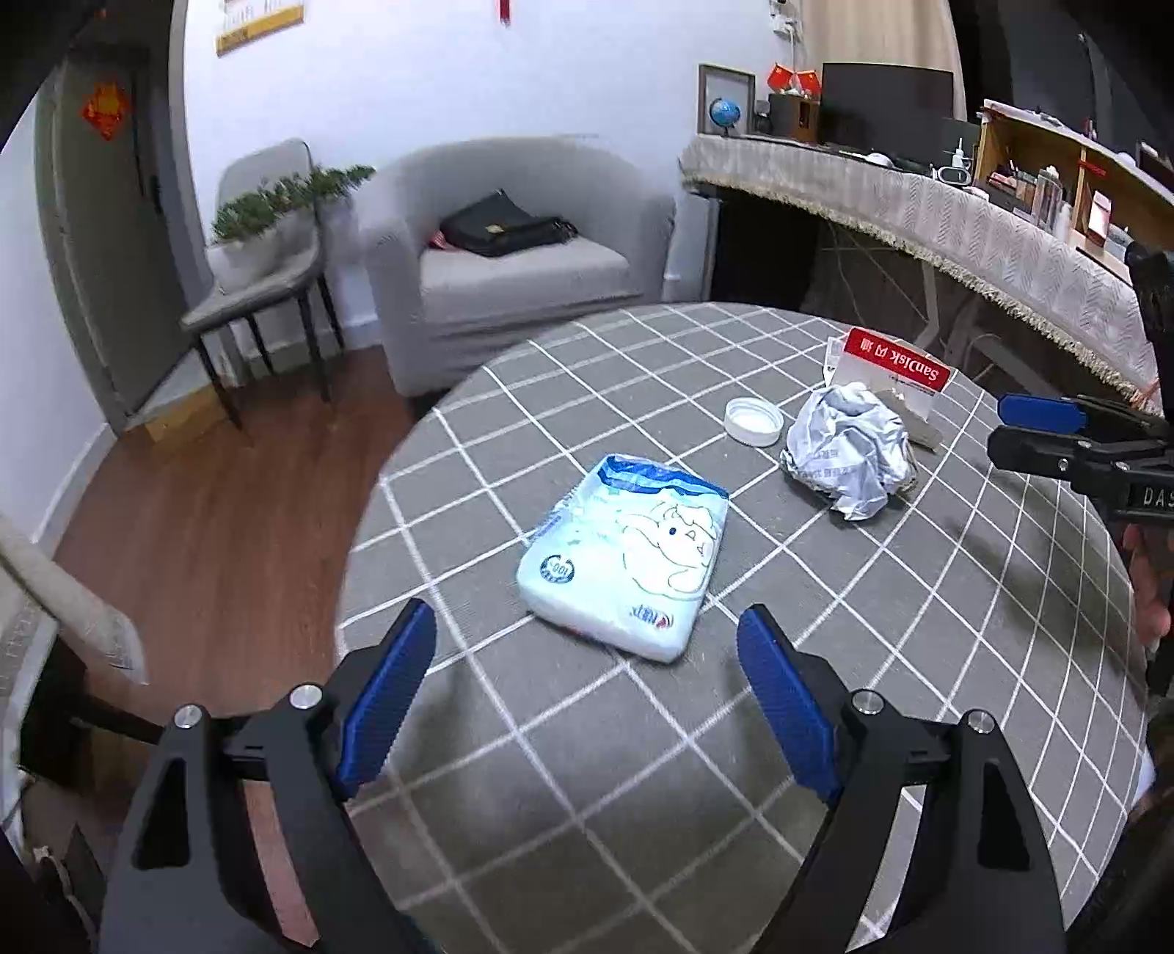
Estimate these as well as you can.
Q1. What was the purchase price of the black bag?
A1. The photo cannot show its price.

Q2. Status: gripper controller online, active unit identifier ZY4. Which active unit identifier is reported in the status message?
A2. The reported active unit identifier is ZY4.

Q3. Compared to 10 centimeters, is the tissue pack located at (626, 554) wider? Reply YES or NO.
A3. NO

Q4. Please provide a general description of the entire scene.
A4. The photo shows an indoor room in which a gripper with blue pads is positioned over a round table covered with a grey, white-lined cloth. A light blue plastic pack, a white lid, a crumpled silvery wrapper and a red-and-white card package lie on the table. An armchair, a chair holding a plant, and a cloth-covered desk with a monitor stand in the background.

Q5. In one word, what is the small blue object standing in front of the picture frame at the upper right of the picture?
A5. Globe

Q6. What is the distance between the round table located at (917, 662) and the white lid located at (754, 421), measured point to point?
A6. roughly 13.9 centimeters

